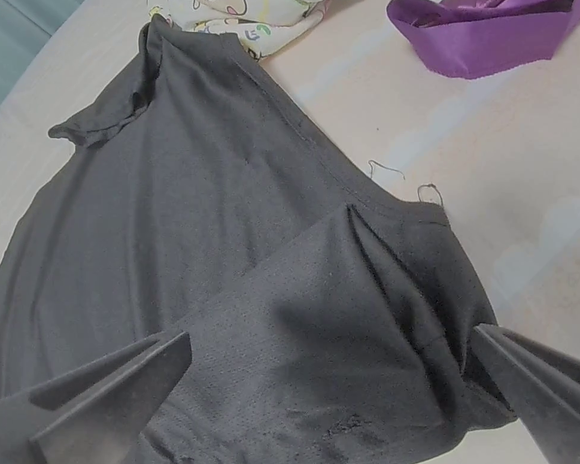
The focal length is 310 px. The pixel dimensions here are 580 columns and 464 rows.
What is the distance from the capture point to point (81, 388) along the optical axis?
0.198 ft

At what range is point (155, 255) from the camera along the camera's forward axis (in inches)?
7.73

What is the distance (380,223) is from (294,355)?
6.7 cm

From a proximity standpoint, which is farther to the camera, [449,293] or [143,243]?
[143,243]

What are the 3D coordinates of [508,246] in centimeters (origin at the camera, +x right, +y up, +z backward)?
(8.8, -0.9, -10.9)

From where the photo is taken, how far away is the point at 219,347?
5.78 inches

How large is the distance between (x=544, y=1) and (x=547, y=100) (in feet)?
0.158

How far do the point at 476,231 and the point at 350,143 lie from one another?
7.8 centimetres

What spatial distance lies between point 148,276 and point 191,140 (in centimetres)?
9.6

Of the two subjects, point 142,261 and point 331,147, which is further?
point 142,261

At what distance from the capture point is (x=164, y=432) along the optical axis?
14.6cm

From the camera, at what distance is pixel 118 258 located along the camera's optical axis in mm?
217

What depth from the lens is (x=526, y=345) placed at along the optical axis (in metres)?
0.068

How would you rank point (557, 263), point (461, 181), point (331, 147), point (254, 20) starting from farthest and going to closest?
point (254, 20) > point (331, 147) > point (461, 181) > point (557, 263)

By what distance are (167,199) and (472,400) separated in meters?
0.202

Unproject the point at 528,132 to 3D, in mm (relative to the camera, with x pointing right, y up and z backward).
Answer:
(110, 43, -113)

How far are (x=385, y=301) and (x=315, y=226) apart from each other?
47mm

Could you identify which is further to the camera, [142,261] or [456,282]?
[142,261]

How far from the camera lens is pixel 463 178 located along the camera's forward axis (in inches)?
4.92

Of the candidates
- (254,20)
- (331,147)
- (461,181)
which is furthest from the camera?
(254,20)

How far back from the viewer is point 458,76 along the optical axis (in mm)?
136

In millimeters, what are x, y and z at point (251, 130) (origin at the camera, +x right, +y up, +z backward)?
(-24, 61, -183)

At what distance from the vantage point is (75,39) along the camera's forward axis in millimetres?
587
